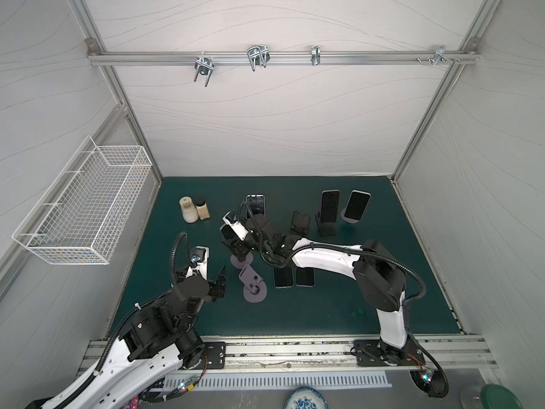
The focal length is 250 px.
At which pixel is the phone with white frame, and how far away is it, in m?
(357, 204), 0.964 m
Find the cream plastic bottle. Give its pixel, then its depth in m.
(190, 215), 1.053 m
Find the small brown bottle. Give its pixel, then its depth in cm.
(201, 206), 101.5 cm
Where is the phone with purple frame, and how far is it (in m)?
(327, 196), 0.974 m
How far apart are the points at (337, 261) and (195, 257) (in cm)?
32.4
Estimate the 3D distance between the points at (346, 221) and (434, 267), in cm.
38.5
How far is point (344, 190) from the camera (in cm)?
96.1
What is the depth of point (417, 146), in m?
1.107
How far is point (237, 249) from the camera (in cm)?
77.0
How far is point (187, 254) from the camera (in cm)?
56.3
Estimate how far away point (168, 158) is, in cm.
119.4
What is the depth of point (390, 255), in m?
0.535
